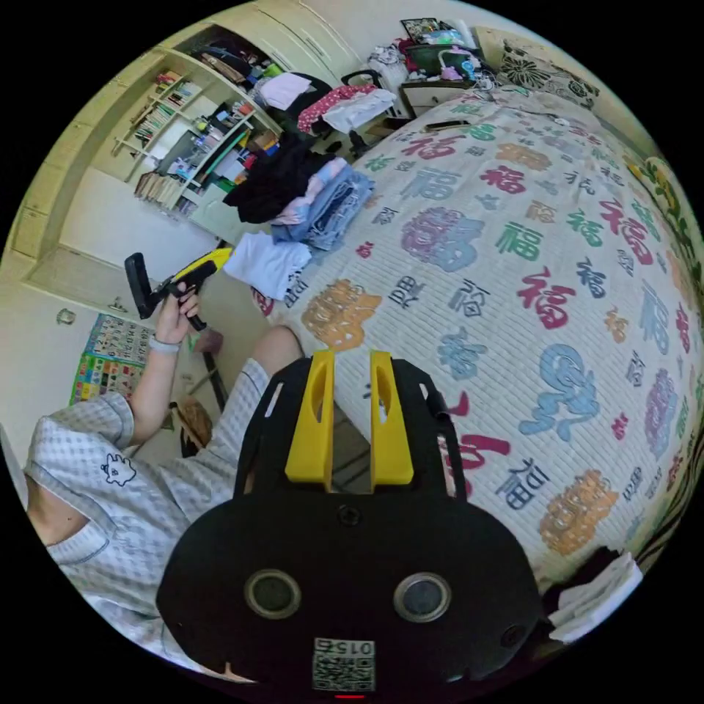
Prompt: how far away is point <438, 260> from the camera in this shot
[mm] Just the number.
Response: 334

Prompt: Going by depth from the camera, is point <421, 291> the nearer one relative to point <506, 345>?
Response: No

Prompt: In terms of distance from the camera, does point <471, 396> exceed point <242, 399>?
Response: No

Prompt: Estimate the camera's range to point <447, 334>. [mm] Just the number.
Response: 306

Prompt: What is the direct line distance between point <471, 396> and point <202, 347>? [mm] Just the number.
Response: 1693

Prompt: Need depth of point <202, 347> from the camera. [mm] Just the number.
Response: 1341

